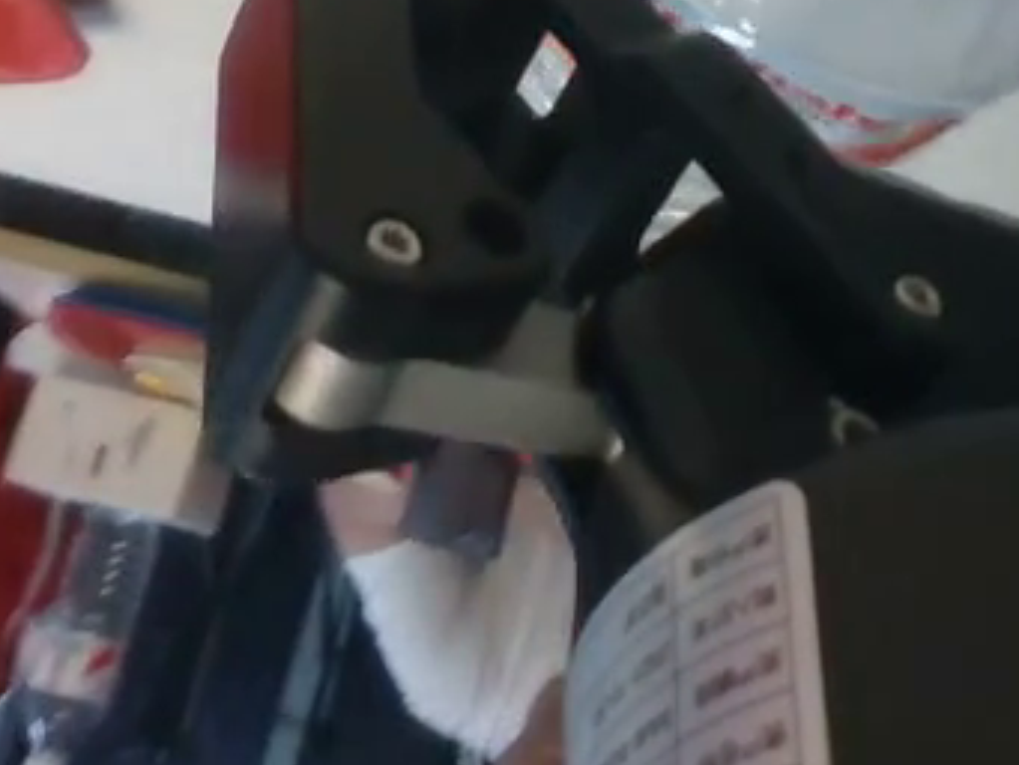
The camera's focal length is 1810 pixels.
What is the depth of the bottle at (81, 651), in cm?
159.5
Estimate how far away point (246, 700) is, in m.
4.48
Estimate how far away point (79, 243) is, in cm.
151.3
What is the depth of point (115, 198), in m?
0.70
